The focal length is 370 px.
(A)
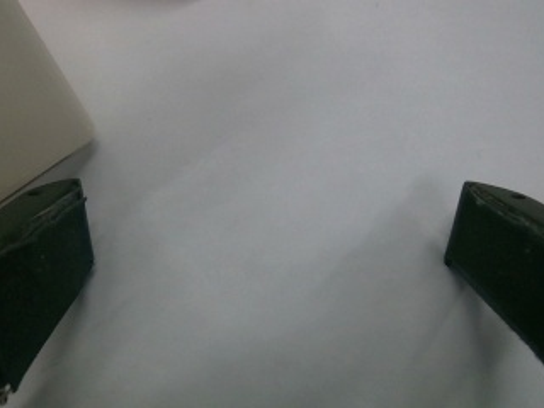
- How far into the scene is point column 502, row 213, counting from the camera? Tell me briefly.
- Depth: 7.4 cm.
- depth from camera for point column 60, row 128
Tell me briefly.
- 9.0 cm from the camera.
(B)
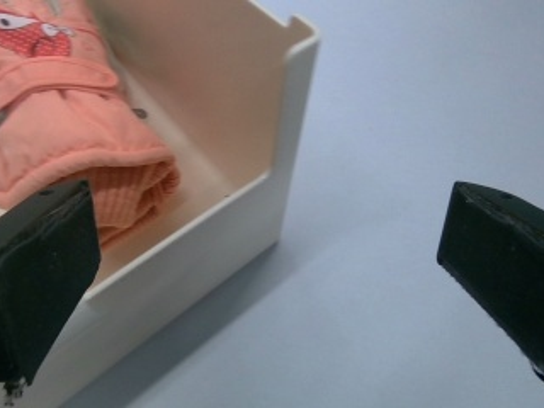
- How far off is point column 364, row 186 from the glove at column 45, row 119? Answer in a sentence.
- I get 19.8 cm.
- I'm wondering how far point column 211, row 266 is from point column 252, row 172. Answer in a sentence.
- The distance is about 6.4 cm.
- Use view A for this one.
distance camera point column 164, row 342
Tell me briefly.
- Approximately 8.6 cm.
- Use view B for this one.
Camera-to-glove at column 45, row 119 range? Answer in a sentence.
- The glove at column 45, row 119 sits about 16.0 cm away.
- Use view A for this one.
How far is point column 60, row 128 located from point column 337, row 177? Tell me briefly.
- Roughly 7.6 cm.
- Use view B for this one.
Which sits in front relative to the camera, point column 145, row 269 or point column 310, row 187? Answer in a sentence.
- Pretty sure it's point column 145, row 269.
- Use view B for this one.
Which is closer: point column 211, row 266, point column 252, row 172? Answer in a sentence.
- I'd say point column 211, row 266.
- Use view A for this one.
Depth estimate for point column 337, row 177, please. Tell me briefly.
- Roughly 10.7 cm from the viewpoint.
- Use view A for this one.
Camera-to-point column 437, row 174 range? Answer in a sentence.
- I'd say 11.1 cm.
